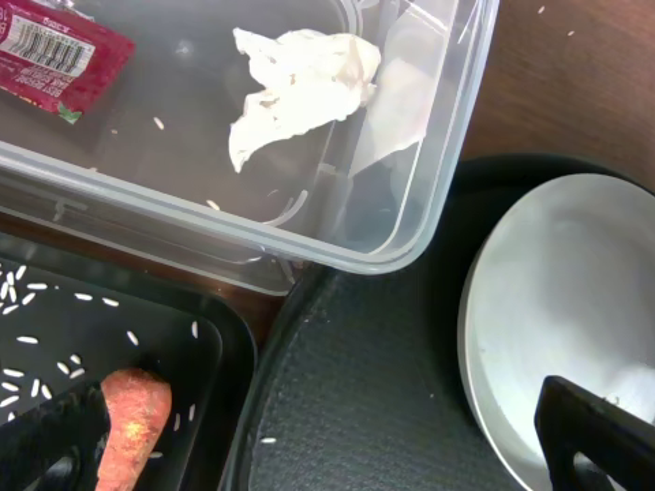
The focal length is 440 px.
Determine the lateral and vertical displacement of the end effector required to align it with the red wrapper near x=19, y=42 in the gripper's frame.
left 0.128 m and up 0.068 m
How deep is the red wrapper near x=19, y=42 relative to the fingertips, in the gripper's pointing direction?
approximately 0.132 m
